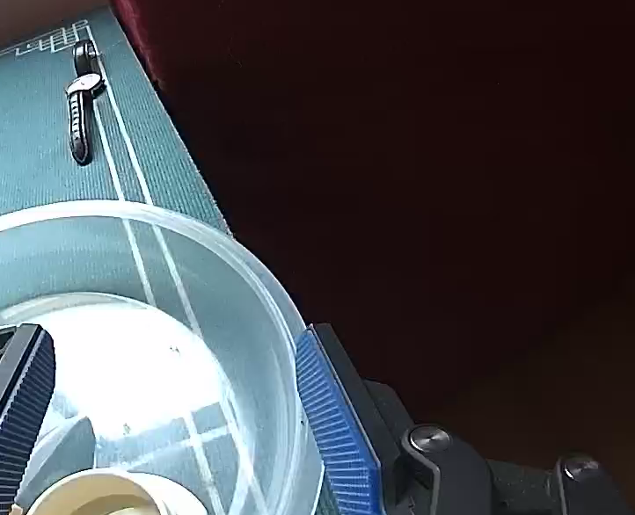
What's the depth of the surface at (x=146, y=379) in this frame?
About 20.8 cm.

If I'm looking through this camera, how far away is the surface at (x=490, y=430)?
About 82.5 cm.

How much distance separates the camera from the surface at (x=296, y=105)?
About 46.6 cm.

